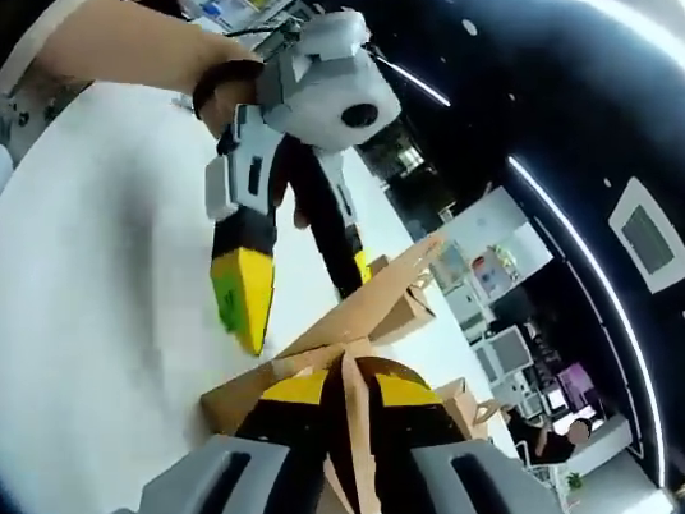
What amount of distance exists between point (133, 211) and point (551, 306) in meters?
5.405

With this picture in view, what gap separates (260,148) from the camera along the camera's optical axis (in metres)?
0.132

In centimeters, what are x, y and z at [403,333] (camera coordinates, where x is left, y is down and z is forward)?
(-8.6, 10.9, 36.7)

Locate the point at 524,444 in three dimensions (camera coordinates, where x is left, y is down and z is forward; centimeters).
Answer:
(-143.3, 152.5, 138.6)

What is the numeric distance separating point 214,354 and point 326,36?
0.214 m

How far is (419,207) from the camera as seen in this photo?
509.7cm

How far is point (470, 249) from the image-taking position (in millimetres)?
4735

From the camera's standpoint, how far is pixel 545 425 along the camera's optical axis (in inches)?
57.36

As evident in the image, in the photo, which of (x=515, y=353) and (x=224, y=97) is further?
(x=515, y=353)

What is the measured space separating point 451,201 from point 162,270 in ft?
17.513

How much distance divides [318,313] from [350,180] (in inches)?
25.50

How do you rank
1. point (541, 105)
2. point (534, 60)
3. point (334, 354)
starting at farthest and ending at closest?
point (541, 105), point (534, 60), point (334, 354)

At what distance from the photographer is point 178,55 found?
0.126 metres

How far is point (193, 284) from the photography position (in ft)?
0.627

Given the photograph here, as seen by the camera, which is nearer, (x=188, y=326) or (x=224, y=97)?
(x=224, y=97)

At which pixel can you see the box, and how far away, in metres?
[237,399], 0.124 metres

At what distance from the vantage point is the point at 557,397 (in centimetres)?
194.7

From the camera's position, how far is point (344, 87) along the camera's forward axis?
120 mm
